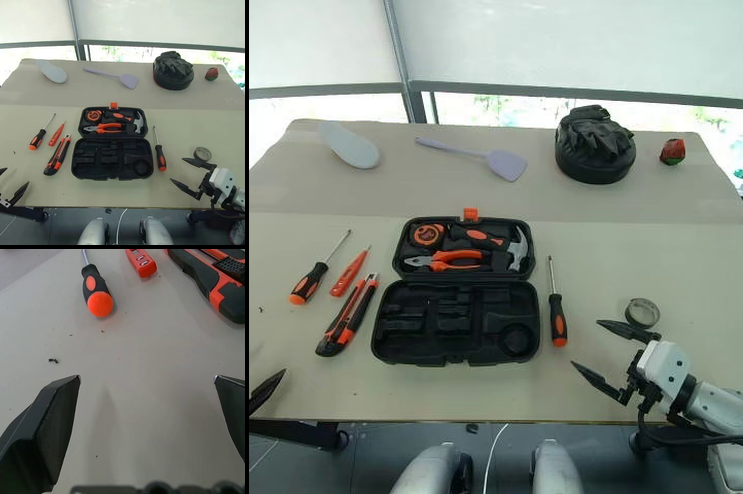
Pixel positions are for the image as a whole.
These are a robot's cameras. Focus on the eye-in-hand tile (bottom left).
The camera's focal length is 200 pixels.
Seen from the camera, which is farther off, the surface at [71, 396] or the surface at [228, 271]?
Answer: surface at [228, 271]
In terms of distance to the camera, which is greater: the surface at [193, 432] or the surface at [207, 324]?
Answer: surface at [207, 324]
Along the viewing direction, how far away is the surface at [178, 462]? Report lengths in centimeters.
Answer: 9.7
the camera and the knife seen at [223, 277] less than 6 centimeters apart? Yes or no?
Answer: No
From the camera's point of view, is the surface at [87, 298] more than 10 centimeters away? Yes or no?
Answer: Yes
